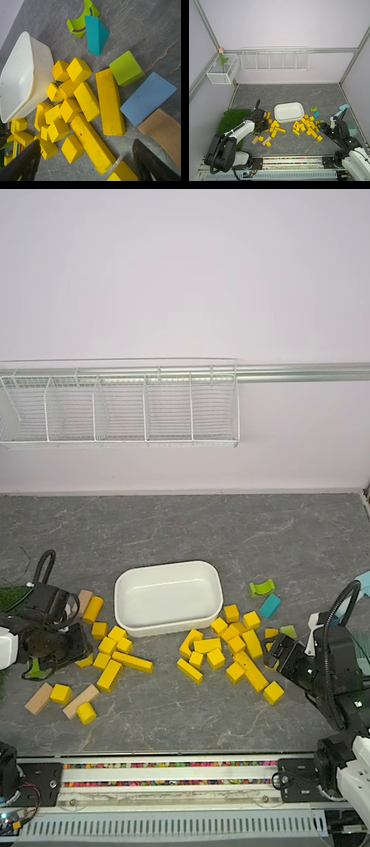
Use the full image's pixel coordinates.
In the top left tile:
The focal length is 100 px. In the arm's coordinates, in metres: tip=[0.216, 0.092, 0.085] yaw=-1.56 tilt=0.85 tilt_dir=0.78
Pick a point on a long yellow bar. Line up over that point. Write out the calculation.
Long yellow bar: pixel (93, 141)
Going straight down, the gripper lands at: (113, 130)
Error right in the image: about -0.034 m
Error up in the image: about -0.022 m
Image right, in the arm's axes = (cos(yaw), sin(yaw)) = (cos(-1.56), sin(-1.56)) = (0.011, -1.000)
Image up, in the arm's axes = (-sin(yaw), cos(yaw)) = (1.000, 0.011)
Move = error right * image right + error up * image up = -0.034 * (0.011, -1.000) + (-0.022) * (1.000, 0.011) = (-0.022, 0.034) m
New position = tip + move = (0.216, 0.092) + (-0.022, 0.034) = (0.194, 0.126) m
Length of the move = sqrt((-0.022)^2 + 0.034^2) = 0.040 m
Lined up before moving (within 0.02 m)? 0.040 >= 0.02, so no
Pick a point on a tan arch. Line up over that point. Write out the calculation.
Tan arch: pixel (178, 141)
Going straight down, the gripper lands at: (113, 130)
Error right in the image: about 0.068 m
Error up in the image: about 0.001 m
Image right, in the arm's axes = (cos(yaw), sin(yaw)) = (cos(-1.56), sin(-1.56)) = (0.011, -1.000)
Image up, in the arm's axes = (-sin(yaw), cos(yaw)) = (1.000, 0.011)
Move = error right * image right + error up * image up = 0.068 * (0.011, -1.000) + 0.001 * (1.000, 0.011) = (0.002, -0.068) m
New position = tip + move = (0.216, 0.092) + (0.002, -0.068) = (0.218, 0.024) m
Length of the move = sqrt(0.002^2 + (-0.068)^2) = 0.068 m
Lined up before moving (within 0.02 m)? 0.068 >= 0.02, so no
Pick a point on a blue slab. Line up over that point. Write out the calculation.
Blue slab: pixel (148, 98)
Going straight down, the gripper lands at: (113, 130)
Error right in the image: about 0.044 m
Error up in the image: about 0.042 m
Image right, in the arm's axes = (cos(yaw), sin(yaw)) = (cos(-1.56), sin(-1.56)) = (0.011, -1.000)
Image up, in the arm's axes = (-sin(yaw), cos(yaw)) = (1.000, 0.011)
Move = error right * image right + error up * image up = 0.044 * (0.011, -1.000) + 0.042 * (1.000, 0.011) = (0.042, -0.044) m
New position = tip + move = (0.216, 0.092) + (0.042, -0.044) = (0.258, 0.048) m
Length of the move = sqrt(0.042^2 + (-0.044)^2) = 0.061 m
Lined up before moving (within 0.02 m)? 0.061 >= 0.02, so no
